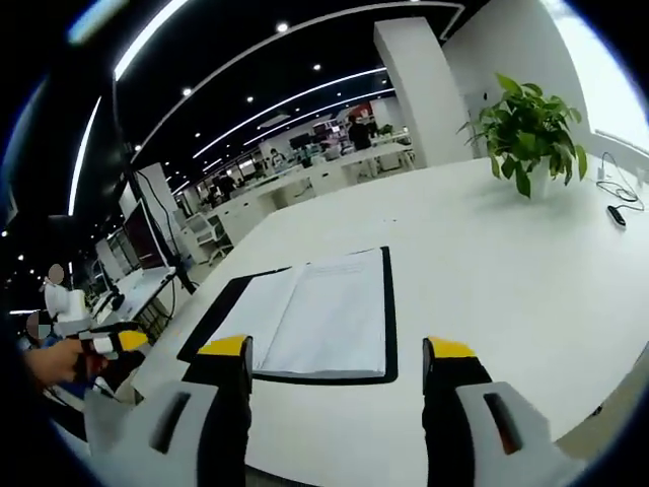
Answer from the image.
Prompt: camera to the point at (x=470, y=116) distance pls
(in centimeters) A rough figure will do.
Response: 240 cm

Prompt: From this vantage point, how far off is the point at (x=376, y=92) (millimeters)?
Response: 4973 mm

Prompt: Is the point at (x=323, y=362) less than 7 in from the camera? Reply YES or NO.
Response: NO

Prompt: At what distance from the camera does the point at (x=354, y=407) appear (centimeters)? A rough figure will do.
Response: 20 cm

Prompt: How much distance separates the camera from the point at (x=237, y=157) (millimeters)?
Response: 5341 mm

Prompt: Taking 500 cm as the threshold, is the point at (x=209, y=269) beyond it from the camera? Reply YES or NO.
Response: NO

